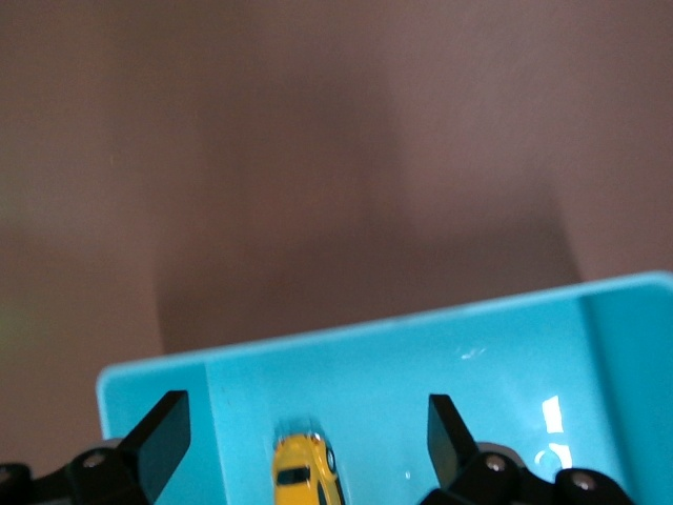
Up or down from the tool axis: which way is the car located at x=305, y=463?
It's down in the gripper's frame.
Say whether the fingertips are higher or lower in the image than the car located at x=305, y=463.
In the image, the fingertips appear higher than the car located at x=305, y=463.
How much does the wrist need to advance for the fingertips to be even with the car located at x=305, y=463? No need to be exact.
Around 11 centimetres forward.
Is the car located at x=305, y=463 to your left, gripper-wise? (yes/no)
yes
